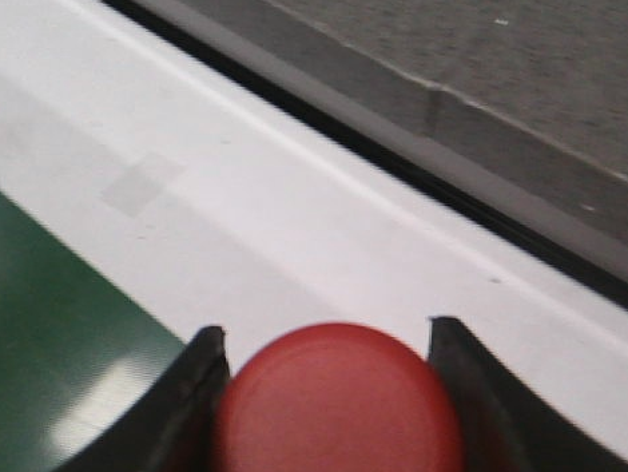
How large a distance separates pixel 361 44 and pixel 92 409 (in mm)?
209

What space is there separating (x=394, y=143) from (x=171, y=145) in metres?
0.143

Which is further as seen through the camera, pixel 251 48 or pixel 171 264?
pixel 251 48

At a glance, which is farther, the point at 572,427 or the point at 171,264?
the point at 171,264

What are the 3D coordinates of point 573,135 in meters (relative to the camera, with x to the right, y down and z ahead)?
(0.117, -0.045, 0.293)

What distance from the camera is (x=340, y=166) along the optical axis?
409 millimetres

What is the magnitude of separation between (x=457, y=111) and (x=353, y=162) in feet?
0.349

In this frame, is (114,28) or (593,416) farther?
(114,28)

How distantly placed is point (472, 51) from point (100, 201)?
231mm

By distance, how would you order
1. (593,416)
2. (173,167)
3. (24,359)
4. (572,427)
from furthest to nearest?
(173,167) → (593,416) → (24,359) → (572,427)

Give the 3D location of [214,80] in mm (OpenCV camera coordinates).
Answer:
(-69, -108, 454)

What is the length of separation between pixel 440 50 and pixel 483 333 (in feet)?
0.484

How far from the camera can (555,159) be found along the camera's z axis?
295 mm

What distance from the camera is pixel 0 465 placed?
0.252 m

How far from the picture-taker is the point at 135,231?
38.5 cm

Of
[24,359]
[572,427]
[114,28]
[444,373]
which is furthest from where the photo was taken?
[114,28]

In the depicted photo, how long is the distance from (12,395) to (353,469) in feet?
0.693

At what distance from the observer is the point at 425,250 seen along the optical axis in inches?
14.73

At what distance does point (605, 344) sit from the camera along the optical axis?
34.0 cm

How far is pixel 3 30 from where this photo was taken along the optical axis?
488 millimetres

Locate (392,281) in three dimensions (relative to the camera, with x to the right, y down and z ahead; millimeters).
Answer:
(43, 25, 364)

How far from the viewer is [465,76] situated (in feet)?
1.037

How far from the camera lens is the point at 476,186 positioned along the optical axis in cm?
37.2
